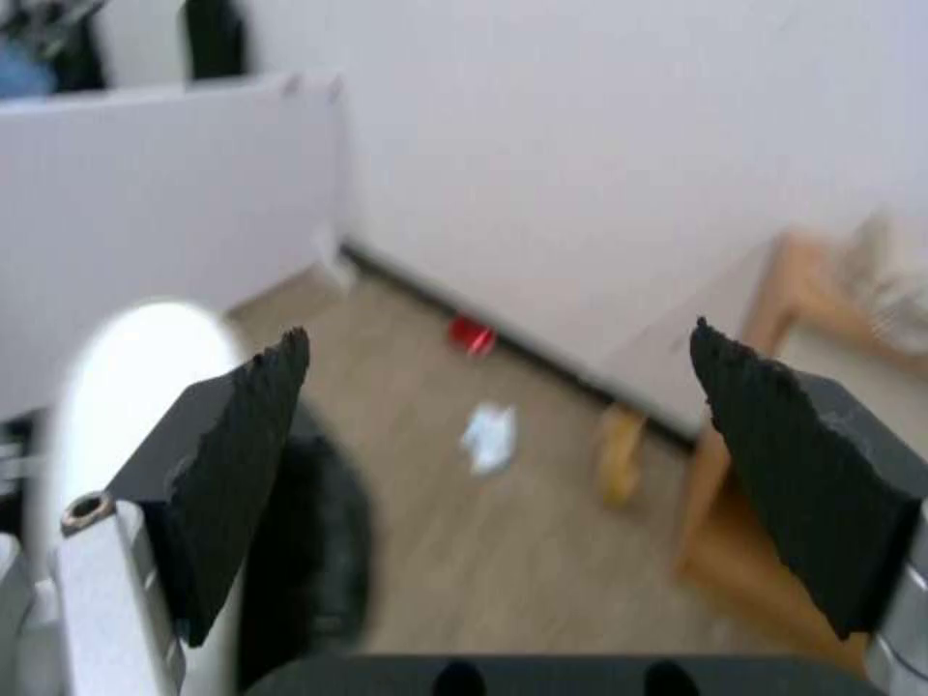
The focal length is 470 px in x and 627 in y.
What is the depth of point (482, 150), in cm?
111.9
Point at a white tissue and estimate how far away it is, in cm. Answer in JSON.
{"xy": [489, 438], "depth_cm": 99.5}
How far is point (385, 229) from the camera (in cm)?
135.4
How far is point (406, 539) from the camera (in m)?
0.817
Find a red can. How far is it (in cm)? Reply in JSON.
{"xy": [471, 336], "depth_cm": 120.9}
